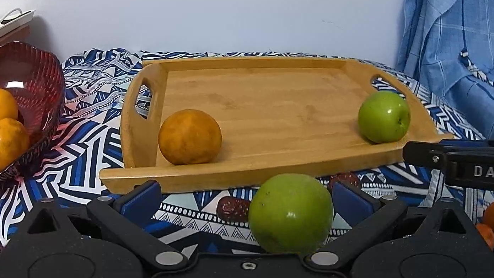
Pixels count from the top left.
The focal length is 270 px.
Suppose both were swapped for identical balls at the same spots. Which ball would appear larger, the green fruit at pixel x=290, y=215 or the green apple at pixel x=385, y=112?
the green fruit
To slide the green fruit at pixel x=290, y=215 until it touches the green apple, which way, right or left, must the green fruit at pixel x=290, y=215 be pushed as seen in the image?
right
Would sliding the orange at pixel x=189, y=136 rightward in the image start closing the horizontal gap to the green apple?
yes
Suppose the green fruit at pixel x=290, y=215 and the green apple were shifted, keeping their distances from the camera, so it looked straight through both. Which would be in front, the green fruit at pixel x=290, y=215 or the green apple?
the green fruit
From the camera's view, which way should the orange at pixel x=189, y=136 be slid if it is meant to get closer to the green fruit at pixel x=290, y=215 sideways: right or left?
right
